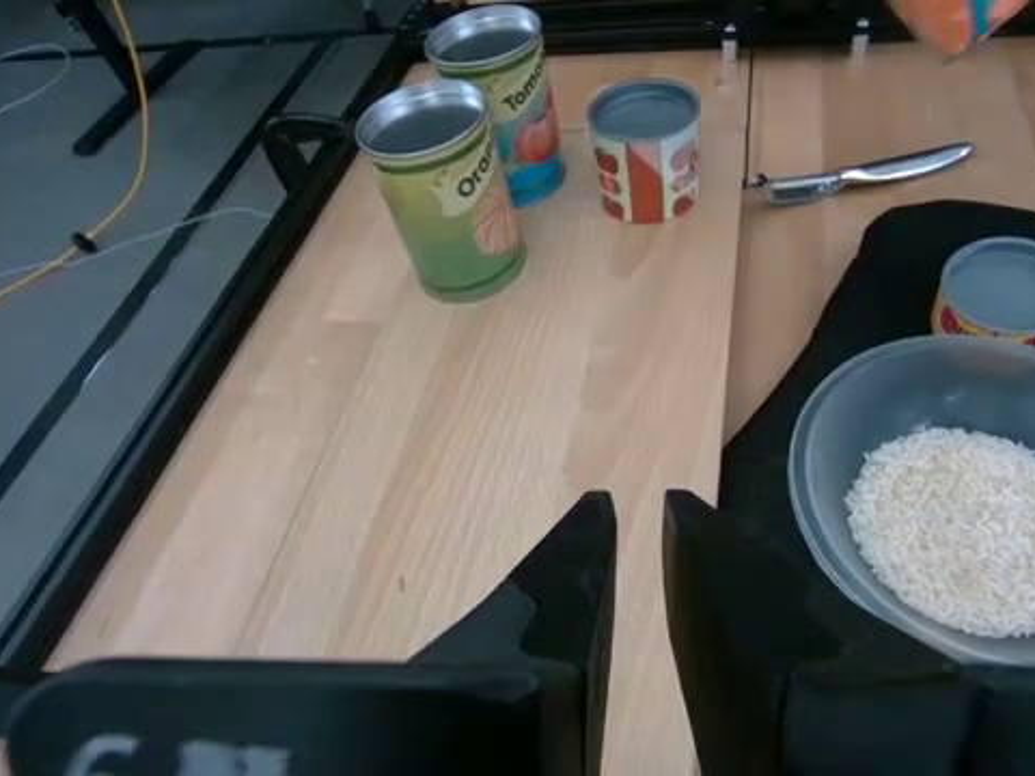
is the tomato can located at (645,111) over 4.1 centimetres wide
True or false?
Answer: true
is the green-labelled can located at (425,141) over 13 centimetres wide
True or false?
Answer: false
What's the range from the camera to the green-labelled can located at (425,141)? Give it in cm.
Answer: 36.3 centimetres
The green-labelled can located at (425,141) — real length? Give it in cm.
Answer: 11.7 centimetres
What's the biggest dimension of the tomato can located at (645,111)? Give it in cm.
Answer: 8.3 centimetres
